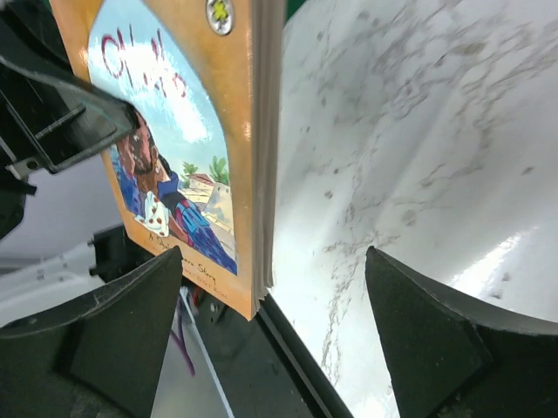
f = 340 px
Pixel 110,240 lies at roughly forty-four centimetres from the camera.
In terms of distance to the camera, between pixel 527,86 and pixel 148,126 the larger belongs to pixel 527,86.
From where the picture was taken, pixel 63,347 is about seven centimetres away.
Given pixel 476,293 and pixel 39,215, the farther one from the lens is pixel 39,215.
